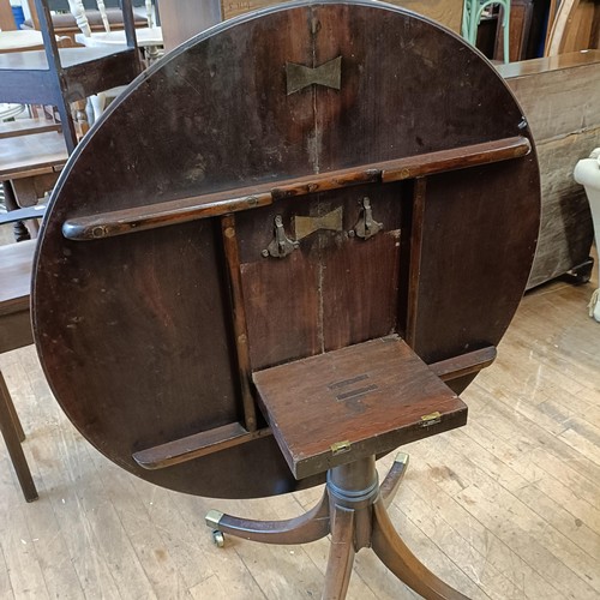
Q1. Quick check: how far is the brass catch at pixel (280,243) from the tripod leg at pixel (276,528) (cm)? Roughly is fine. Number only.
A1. 88

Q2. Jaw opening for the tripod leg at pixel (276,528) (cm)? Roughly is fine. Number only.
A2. 5

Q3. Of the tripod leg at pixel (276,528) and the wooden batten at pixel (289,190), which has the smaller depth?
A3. wooden batten

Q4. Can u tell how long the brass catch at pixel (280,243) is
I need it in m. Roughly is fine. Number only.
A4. 0.07

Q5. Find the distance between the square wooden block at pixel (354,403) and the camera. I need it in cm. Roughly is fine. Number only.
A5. 163

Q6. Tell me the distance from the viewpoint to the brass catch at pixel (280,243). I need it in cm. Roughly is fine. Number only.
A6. 156

